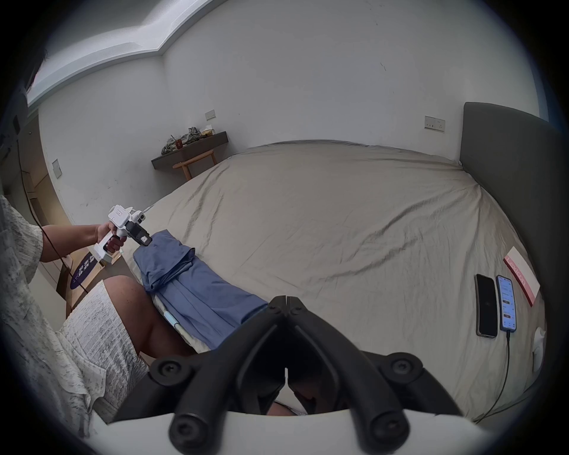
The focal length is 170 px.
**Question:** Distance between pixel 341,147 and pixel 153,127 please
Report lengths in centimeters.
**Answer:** Pixel 341,147 and pixel 153,127 sit about 233.4cm from each other.

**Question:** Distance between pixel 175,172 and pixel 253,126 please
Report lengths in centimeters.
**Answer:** Pixel 175,172 and pixel 253,126 sit about 137.1cm from each other.

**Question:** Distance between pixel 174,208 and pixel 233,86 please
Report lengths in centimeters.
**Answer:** Pixel 174,208 and pixel 233,86 sit about 139.0cm from each other.

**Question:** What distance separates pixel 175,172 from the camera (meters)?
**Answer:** The camera is separated from pixel 175,172 by 2.007m.

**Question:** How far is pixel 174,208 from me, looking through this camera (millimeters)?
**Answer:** From the viewpoint of this photo, pixel 174,208 is 753mm away.

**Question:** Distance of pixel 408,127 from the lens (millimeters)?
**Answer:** Relative to the camera, pixel 408,127 sits at a depth of 873mm.

